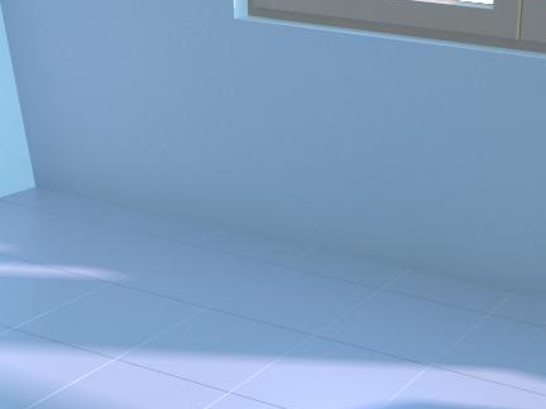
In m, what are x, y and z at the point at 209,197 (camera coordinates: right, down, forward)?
(-0.21, -0.02, 3.87)

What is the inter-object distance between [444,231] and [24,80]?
5.58ft

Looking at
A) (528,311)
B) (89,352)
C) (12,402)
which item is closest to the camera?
(12,402)

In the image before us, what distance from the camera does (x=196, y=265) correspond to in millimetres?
3544

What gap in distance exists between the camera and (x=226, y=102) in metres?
3.72

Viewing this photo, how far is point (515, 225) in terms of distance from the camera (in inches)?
128

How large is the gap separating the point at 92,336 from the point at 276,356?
0.50 meters

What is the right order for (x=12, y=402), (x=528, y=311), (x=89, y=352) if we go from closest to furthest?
(x=12, y=402)
(x=89, y=352)
(x=528, y=311)

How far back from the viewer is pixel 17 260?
141 inches

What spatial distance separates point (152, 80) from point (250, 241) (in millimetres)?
641

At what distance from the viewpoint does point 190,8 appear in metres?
3.70

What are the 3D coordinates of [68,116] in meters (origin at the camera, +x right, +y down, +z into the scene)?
(-0.72, -0.31, 4.13)

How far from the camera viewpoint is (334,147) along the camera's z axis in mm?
3535

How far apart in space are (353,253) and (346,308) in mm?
417

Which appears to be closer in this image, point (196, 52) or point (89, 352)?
point (89, 352)

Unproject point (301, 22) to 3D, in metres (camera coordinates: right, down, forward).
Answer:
(0.09, -0.57, 3.57)

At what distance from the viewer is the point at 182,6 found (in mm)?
3719

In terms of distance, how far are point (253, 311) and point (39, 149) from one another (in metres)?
1.41

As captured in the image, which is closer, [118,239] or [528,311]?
[528,311]

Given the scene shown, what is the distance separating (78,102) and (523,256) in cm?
171

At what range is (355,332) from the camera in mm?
3056

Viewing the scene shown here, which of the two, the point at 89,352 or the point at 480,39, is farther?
the point at 480,39

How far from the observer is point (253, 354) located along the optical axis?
294 cm
